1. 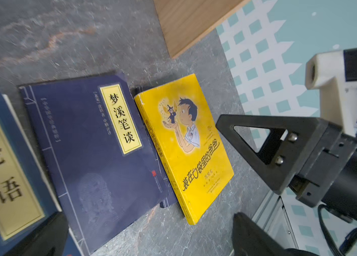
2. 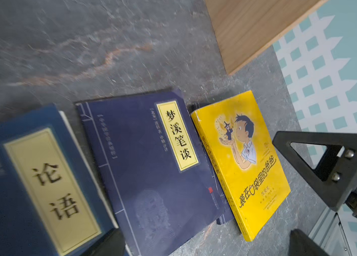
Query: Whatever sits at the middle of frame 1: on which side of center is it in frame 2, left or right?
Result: right
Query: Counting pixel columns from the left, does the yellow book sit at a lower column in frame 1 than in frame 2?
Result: yes
